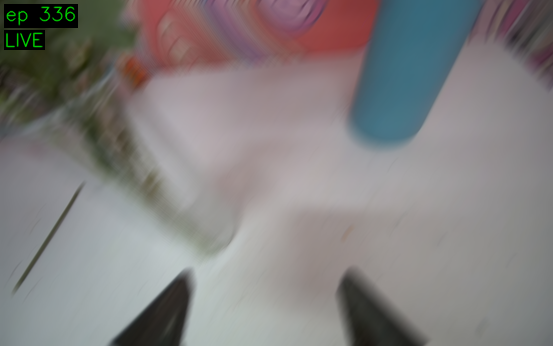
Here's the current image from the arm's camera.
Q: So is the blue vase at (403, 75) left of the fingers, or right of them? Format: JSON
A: {"value": "right"}
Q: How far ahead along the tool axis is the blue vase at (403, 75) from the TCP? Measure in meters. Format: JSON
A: {"value_m": 0.162}
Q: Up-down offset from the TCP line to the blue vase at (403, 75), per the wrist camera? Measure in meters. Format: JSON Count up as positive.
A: {"up_m": 0.081}
